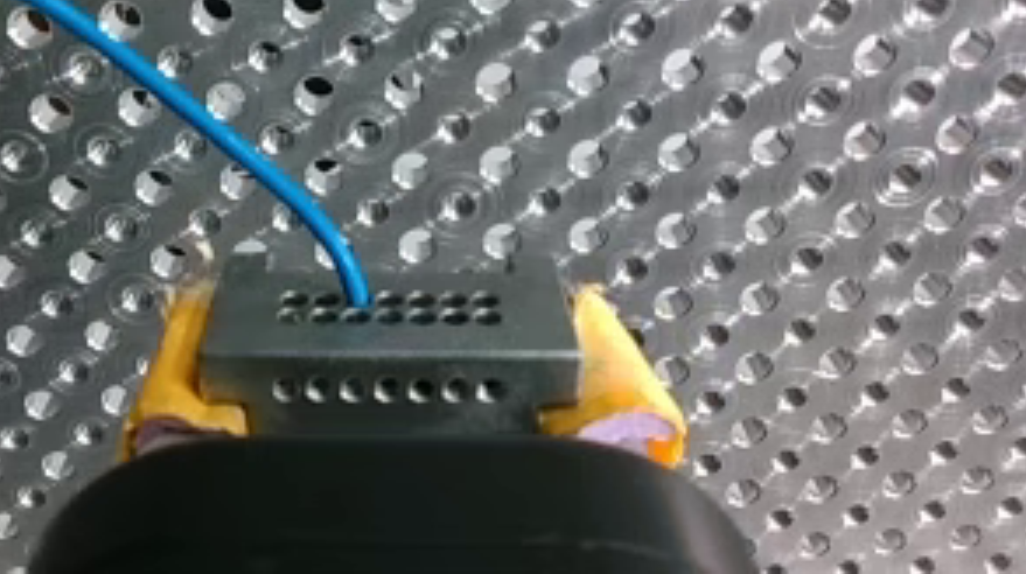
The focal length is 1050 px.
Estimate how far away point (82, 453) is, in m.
0.281
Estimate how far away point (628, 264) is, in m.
0.252
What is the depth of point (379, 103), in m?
0.234
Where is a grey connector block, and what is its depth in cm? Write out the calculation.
Pixel: (442, 362)
Edge pixels: (204, 344), (576, 344)
Size in pixels = 576 - 204 = 372 px
True size ~ 4.1 cm
Depth = focal length * true size / size in pixels = 1050 * 4.1 / 372 = 11.6 cm
